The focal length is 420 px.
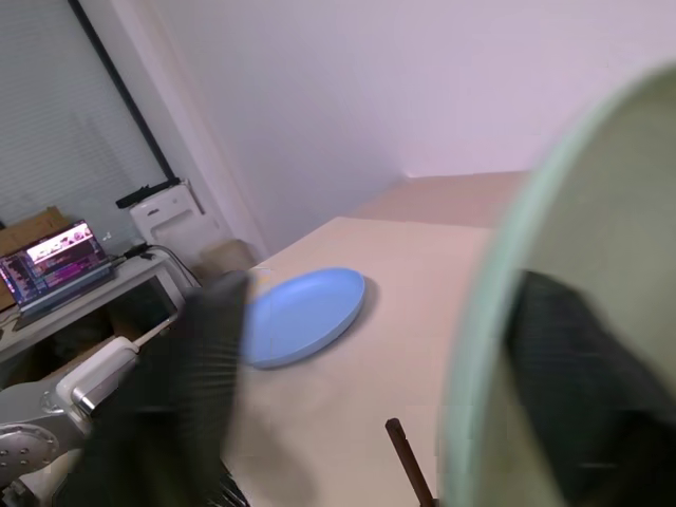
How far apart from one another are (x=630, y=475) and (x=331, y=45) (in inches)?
36.38

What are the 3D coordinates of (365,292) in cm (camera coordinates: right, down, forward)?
(4.3, 5.1, 54.3)

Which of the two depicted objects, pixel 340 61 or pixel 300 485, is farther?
pixel 340 61

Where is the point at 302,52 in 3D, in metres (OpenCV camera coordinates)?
(-0.068, -0.452, 0.936)

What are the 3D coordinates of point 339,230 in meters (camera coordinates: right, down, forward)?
(0.014, -0.043, 0.815)

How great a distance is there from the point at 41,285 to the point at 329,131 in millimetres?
1189

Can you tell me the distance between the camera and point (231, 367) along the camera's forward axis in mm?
84

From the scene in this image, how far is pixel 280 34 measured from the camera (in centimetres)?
95.7

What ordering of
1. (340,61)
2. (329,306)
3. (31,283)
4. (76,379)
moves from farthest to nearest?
(31,283)
(340,61)
(329,306)
(76,379)

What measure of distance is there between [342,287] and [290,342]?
0.356ft

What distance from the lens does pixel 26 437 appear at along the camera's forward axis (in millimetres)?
309

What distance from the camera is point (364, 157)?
97.6 centimetres

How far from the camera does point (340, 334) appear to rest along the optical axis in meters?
0.466

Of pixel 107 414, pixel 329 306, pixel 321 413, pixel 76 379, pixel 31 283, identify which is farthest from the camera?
pixel 31 283

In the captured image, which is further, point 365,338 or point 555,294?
point 365,338

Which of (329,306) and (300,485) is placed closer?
(300,485)

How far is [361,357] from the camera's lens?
0.421 meters

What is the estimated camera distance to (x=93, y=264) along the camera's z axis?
1.526 m

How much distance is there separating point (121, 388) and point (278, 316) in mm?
513

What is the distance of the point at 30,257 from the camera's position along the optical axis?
1443mm

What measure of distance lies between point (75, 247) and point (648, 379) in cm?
173.7

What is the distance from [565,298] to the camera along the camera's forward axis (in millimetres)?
78

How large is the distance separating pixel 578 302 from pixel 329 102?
0.959 metres
